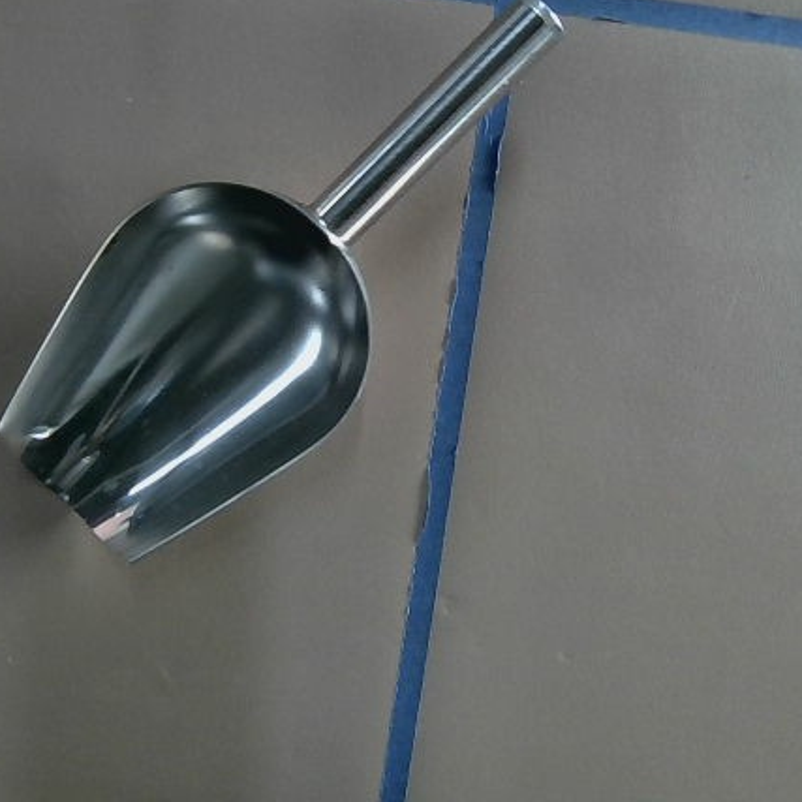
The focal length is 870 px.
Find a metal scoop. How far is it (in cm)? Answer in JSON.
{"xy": [205, 352], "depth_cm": 29.6}
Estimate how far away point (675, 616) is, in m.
0.333
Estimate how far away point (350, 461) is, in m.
0.329
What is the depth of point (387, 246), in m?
0.323
